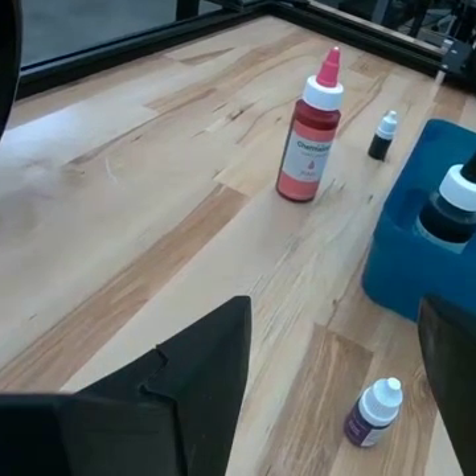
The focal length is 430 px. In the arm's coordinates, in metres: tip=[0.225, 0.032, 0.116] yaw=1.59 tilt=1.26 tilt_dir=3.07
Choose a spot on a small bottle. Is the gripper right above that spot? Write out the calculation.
Small bottle: pixel (373, 414)
Going straight down, the gripper lands: below the picture
Error right in the picture ≈ 0.049 m
Error up in the picture ≈ 0.031 m
Picture right, in the arm's axes = (cos(yaw), sin(yaw)) = (cos(1.59), sin(1.59)) = (-0.019, 1.000)
Picture up, in the arm's axes = (-sin(yaw), cos(yaw)) = (-1.000, -0.019)
Move = error right × picture right + error up × picture up = 0.049 × (-0.019, 1.000) + 0.031 × (-1.000, -0.019) = (-0.032, 0.048) m
New position = tip + move = (0.225, 0.032) + (-0.032, 0.048) = (0.193, 0.080) m
Length of the move = √((-0.032)² + 0.048²) = 0.058 m
Lined up (within 0.02 m)? 0.058 ≥ 0.02, so no
